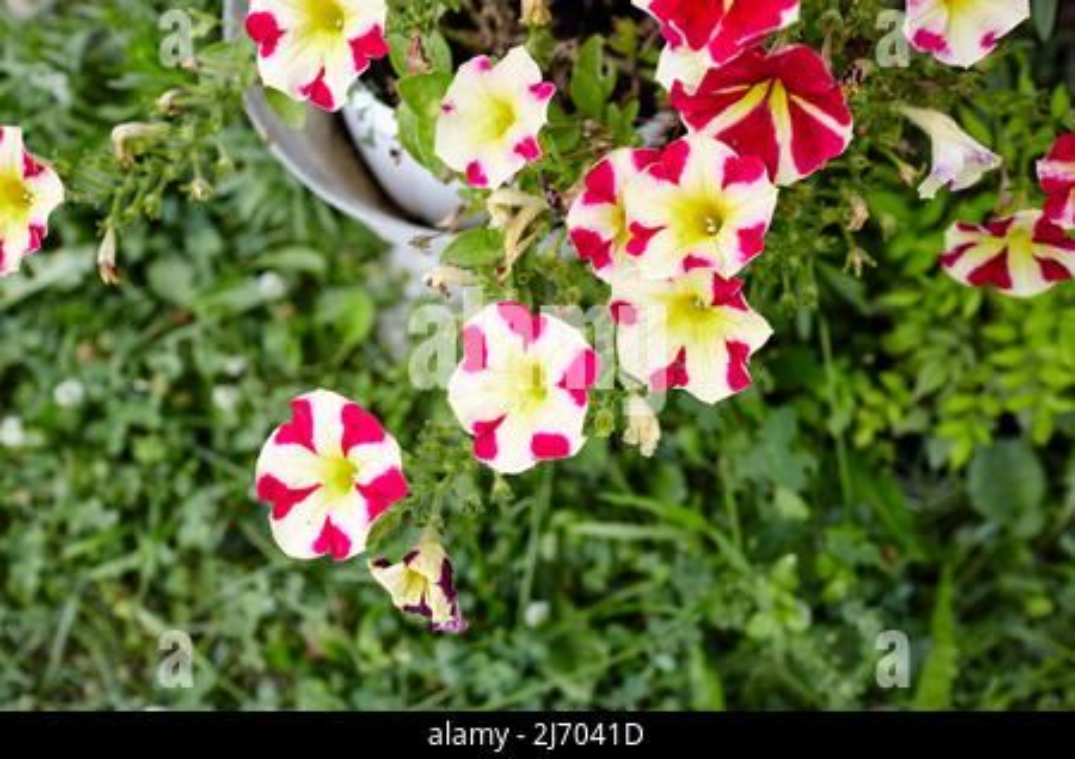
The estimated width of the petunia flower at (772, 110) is 0.061 meters.
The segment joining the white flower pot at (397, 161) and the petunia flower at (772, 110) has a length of 0.199 meters.
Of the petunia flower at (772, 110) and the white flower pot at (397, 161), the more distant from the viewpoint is the white flower pot.
